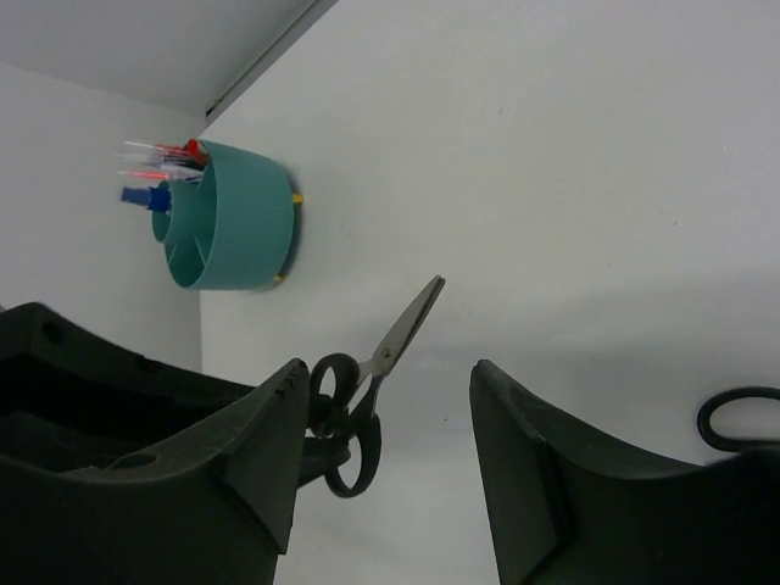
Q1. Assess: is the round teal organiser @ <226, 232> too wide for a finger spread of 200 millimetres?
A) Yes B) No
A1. B

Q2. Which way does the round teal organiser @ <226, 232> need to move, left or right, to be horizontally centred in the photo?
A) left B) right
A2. B

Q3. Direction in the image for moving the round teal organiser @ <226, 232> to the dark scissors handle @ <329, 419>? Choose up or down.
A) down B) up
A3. A

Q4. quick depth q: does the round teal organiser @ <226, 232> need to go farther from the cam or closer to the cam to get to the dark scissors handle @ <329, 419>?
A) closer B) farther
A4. A

